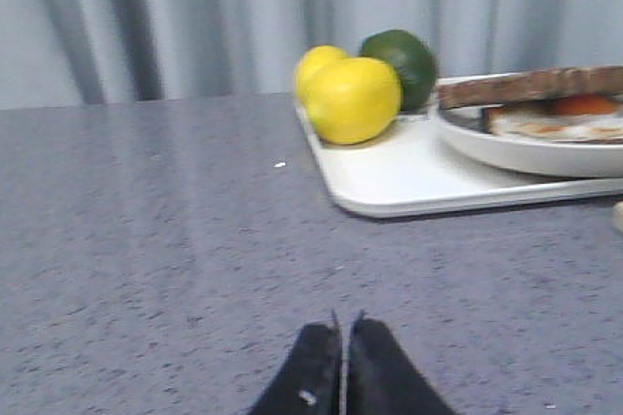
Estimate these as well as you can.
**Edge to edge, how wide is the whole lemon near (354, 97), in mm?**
74 mm.

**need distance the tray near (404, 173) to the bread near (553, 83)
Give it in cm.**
11.1 cm.

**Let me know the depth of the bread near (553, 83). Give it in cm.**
43.3 cm.

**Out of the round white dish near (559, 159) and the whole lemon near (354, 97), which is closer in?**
The round white dish.

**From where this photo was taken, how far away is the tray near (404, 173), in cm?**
47.2 cm.

